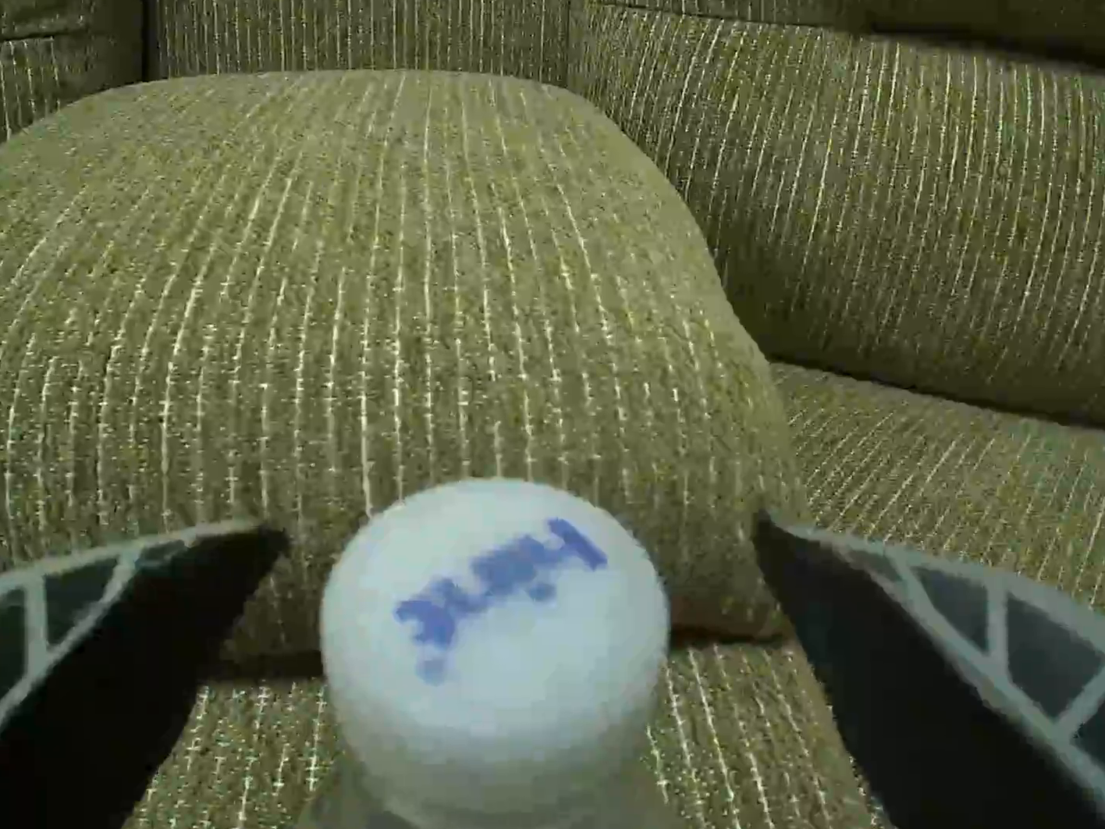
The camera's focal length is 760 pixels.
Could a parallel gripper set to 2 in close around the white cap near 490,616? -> yes
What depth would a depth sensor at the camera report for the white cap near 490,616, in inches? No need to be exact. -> 3 in
